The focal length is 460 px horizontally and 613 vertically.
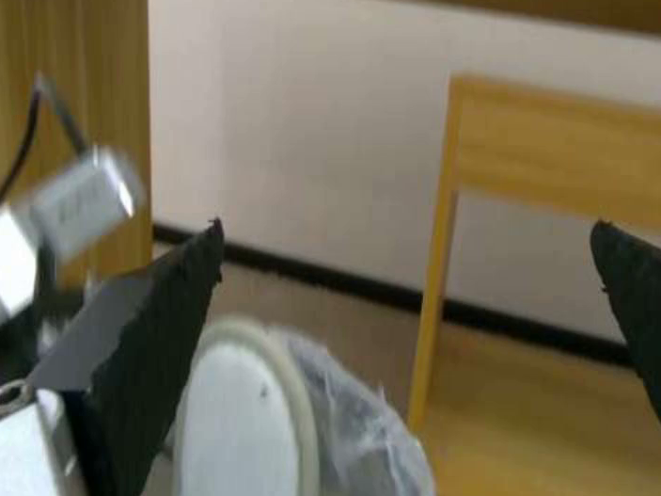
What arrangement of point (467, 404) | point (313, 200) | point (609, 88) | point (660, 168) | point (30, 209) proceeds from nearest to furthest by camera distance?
1. point (30, 209)
2. point (660, 168)
3. point (467, 404)
4. point (609, 88)
5. point (313, 200)

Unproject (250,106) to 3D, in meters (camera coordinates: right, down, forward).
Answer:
(-0.218, -0.298, 1.286)

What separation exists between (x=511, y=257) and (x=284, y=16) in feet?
2.475

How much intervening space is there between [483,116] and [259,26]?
87.0cm

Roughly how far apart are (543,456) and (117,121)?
88.3cm

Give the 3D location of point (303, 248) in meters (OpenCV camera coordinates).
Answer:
(-0.076, -0.001, 1.352)

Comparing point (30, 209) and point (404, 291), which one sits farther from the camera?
point (404, 291)

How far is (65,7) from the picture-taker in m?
0.781

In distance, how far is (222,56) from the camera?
1.275 metres

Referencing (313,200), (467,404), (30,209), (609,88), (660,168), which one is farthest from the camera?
(313,200)

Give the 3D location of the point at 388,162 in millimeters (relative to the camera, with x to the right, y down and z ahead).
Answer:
(158, -173, 1195)

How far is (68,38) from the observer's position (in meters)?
0.794

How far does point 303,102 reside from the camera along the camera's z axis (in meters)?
1.231

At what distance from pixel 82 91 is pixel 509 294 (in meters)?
1.014

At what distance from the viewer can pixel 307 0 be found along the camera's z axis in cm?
115.0

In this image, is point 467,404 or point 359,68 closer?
point 467,404

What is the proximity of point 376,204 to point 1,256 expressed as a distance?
1.056m

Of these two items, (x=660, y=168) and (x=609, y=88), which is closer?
(x=660, y=168)

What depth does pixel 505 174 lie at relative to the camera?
50.8cm

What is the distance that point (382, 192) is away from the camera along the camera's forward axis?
1.224 m

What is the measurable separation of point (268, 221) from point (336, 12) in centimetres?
48.8

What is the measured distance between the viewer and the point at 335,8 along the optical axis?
3.717 ft

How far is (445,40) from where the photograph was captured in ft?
3.496
